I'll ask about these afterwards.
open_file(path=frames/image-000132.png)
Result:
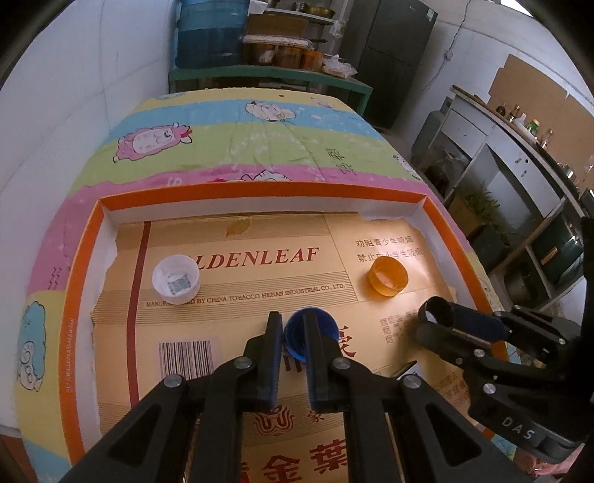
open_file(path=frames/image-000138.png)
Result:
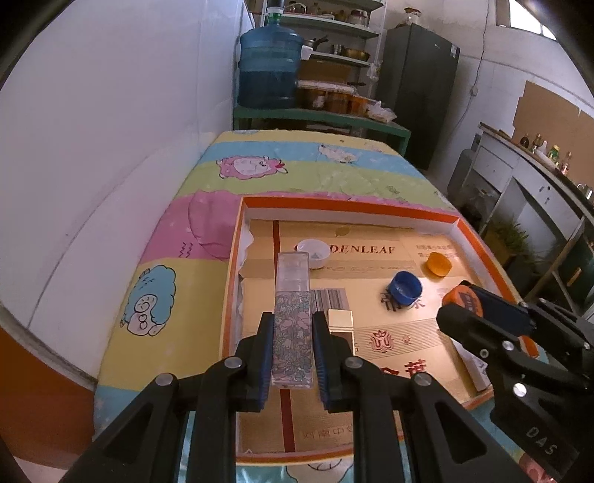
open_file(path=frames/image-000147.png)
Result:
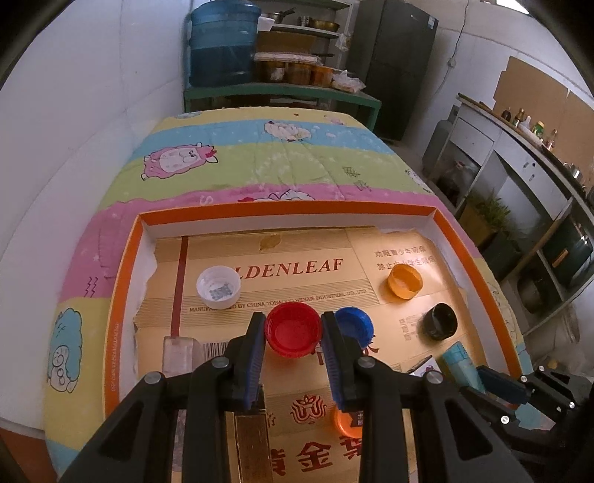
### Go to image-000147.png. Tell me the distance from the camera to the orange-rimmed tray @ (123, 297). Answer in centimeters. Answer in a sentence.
The scene depth at the orange-rimmed tray @ (123, 297) is 11.9 centimeters.

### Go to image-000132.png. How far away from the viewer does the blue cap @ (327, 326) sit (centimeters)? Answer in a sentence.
The camera is separated from the blue cap @ (327, 326) by 12.5 centimeters.

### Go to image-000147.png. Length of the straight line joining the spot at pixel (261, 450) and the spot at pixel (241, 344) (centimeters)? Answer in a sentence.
The distance of the spot at pixel (261, 450) from the spot at pixel (241, 344) is about 6.1 centimeters.

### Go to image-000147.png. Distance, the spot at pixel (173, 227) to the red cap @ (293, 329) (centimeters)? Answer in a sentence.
The spot at pixel (173, 227) and the red cap @ (293, 329) sit about 13.2 centimeters from each other.

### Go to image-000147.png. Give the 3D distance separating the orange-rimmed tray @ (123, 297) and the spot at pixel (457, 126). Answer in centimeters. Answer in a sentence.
The distance from the orange-rimmed tray @ (123, 297) to the spot at pixel (457, 126) is 156.8 centimeters.

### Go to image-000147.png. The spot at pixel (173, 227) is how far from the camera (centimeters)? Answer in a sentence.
Looking through the camera, the spot at pixel (173, 227) is about 17.3 centimeters away.

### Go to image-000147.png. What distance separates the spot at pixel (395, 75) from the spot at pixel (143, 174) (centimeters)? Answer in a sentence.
The Euclidean distance from the spot at pixel (395, 75) to the spot at pixel (143, 174) measures 208.1 centimeters.

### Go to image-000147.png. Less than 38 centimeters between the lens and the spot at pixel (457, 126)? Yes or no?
No

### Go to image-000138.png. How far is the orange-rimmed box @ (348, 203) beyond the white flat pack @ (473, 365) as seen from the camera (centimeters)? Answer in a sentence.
Relative to the camera, the orange-rimmed box @ (348, 203) is deeper than the white flat pack @ (473, 365) by 10.9 centimeters.

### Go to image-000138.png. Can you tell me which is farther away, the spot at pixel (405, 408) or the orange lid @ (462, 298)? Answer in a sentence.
Between the spot at pixel (405, 408) and the orange lid @ (462, 298), the greater distance from the camera belongs to the orange lid @ (462, 298).

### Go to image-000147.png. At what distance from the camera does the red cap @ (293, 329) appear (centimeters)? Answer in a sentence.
Relative to the camera, the red cap @ (293, 329) sits at a depth of 12.3 centimeters.

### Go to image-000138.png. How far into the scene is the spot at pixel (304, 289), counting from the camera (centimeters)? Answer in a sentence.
The picture puts the spot at pixel (304, 289) at a depth of 12.8 centimeters.

